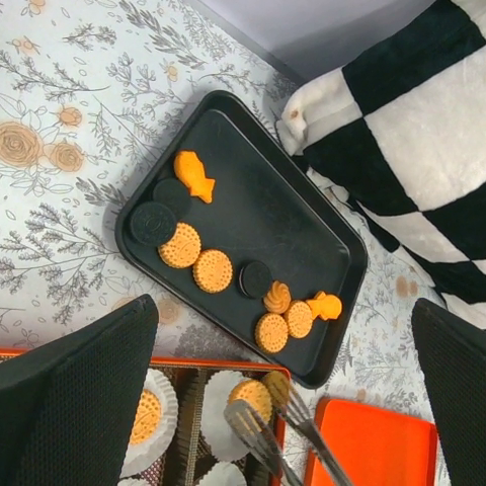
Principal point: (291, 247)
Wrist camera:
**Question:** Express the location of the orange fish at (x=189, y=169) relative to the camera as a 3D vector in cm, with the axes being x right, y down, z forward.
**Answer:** (-11.0, -8.4, 47.0)

